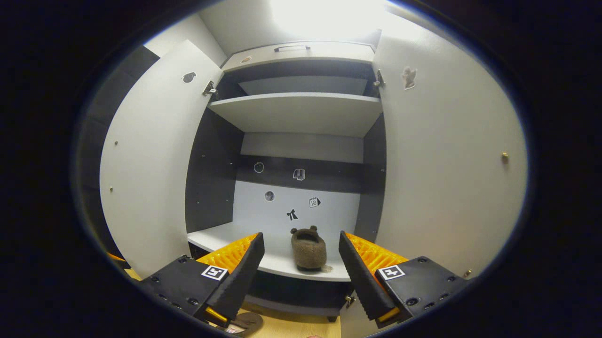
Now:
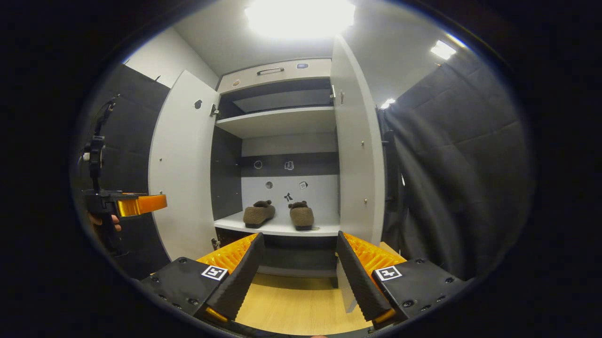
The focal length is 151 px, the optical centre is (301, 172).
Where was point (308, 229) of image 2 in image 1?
[316, 271]
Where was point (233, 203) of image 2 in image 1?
[220, 213]
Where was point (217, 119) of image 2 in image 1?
[212, 100]
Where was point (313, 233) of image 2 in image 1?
[323, 277]
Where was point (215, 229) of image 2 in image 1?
[188, 244]
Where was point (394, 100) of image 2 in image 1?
hidden
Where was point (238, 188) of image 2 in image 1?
[229, 194]
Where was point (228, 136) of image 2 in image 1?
[225, 125]
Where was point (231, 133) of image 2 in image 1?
[230, 122]
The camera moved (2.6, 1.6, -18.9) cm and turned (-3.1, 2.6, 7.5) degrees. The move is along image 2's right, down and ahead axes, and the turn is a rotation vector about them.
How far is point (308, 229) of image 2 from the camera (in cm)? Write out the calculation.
Match in image 1: (316, 271)
Lens distortion: too large to triangulate
Depth ≈ 46.6 cm
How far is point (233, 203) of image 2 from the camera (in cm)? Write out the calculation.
Match in image 1: (220, 213)
Lens distortion: too large to triangulate
Depth ≈ 67.6 cm
